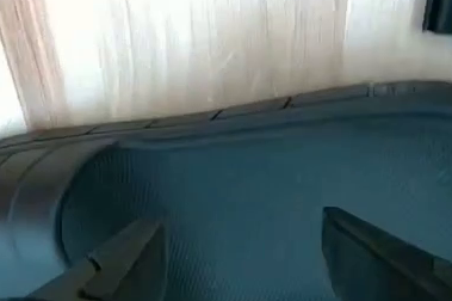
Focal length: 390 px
### Does the end effector need a leftward or rightward shift to align with the strap @ column 12, row 186?
(a) left
(b) right
a

### Does the end effector need a leftward or rightward shift to align with the black slide @ column 415, row 154?
(a) right
(b) left
a

### If we only count the gripper's forward direction, how far is the black slide @ column 415, row 154 from the fingertips? (Unit: mm)
12 millimetres.

### How far in front of the end effector tip, along its axis, is the strap @ column 12, row 186?
(a) 32 millimetres
(b) 46 millimetres
a

